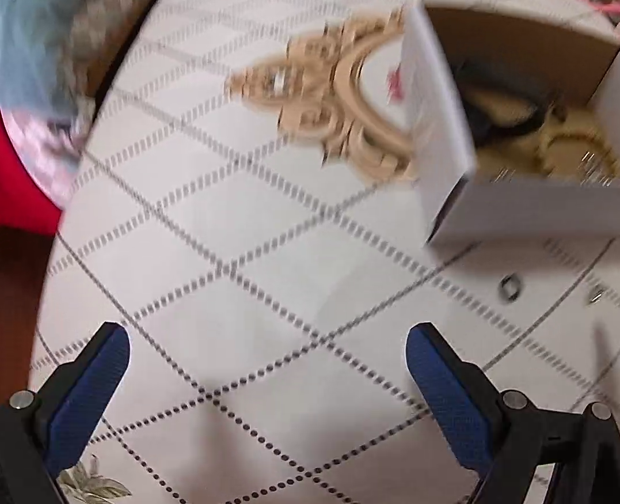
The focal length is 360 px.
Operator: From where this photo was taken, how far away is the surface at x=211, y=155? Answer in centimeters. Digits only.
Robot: 21.0
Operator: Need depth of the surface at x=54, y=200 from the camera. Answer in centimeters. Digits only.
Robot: 37.8
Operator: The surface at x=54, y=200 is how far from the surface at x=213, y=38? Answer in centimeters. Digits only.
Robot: 31.2
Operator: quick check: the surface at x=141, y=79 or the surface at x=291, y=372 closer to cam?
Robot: surface at x=291, y=372
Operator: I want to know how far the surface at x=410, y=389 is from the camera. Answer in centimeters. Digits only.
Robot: 15.7
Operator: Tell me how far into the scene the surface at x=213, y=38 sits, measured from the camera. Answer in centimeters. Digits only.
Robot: 25.4
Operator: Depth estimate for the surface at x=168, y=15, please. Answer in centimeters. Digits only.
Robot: 27.8
